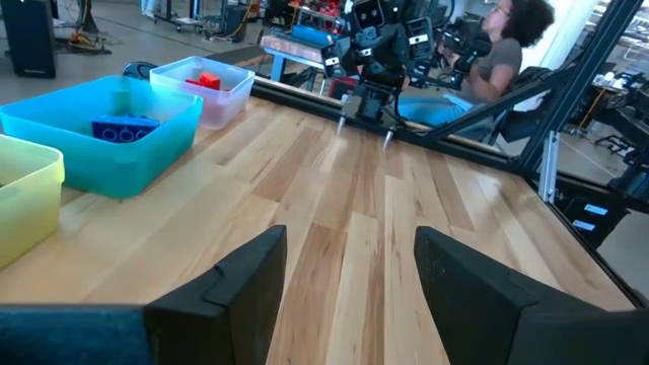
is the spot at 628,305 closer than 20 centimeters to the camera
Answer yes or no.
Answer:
no
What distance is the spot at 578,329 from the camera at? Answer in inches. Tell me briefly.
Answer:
Relative to the camera, the spot at 578,329 sits at a depth of 1.9 inches.
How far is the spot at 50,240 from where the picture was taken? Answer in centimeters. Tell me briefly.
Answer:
The spot at 50,240 is at a depth of 26.4 centimeters.
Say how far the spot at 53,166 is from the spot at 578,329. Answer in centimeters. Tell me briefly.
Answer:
From the spot at 53,166 to the spot at 578,329 it is 31.2 centimeters.
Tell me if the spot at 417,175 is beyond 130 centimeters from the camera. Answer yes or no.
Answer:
no
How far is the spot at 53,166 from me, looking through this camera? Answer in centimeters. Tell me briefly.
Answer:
The z-distance from the camera to the spot at 53,166 is 24.3 centimeters.
